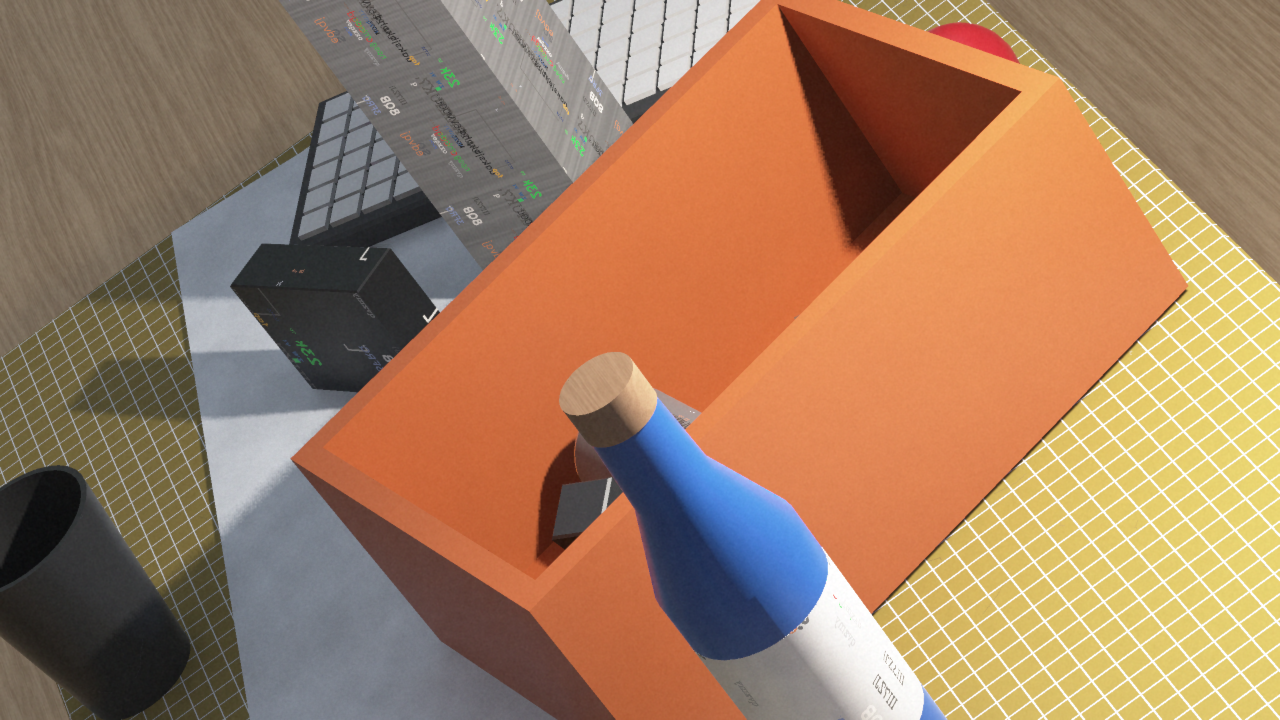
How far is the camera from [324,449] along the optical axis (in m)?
1.672

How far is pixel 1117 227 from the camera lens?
1.621 meters

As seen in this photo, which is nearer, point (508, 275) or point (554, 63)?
point (508, 275)

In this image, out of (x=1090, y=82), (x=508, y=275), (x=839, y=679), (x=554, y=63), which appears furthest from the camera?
(x=1090, y=82)

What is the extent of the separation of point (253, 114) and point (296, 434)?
167.4 centimetres

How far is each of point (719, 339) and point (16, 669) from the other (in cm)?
148.2

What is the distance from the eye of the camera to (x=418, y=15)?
1.797 meters

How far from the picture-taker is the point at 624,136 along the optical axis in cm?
172.2

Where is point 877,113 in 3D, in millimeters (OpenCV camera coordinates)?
(103, -107, 1742)

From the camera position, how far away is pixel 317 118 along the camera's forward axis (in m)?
2.103

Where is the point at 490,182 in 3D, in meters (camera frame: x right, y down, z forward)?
(-0.069, -0.082, 1.861)

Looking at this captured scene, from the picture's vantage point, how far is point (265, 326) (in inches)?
75.48

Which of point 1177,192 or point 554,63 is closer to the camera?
point 1177,192

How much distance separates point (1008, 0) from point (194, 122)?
0.878 meters

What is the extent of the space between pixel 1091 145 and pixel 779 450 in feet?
0.588

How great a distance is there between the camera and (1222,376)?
5.257 feet

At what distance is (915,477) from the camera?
1600 mm

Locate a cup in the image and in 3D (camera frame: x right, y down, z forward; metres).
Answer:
(83, 597), at (-0.248, 0.106, 1.786)
